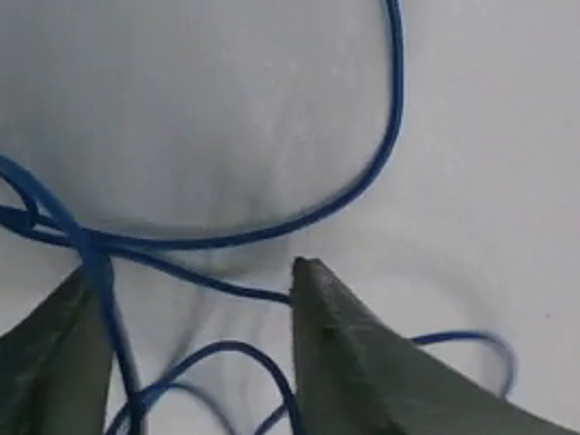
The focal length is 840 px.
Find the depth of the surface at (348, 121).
About 15.2 cm
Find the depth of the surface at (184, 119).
About 14.3 cm
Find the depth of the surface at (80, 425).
About 10.4 cm
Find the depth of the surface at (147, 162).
About 14.5 cm
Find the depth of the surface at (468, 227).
About 16.9 cm
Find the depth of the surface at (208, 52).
About 13.9 cm
